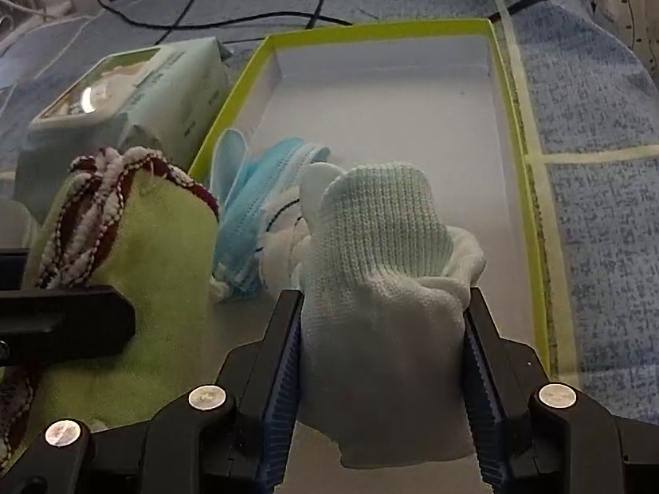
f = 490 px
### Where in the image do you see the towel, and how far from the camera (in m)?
(123, 272), 0.117 m

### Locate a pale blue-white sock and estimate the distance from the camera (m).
(386, 264), 0.107 m

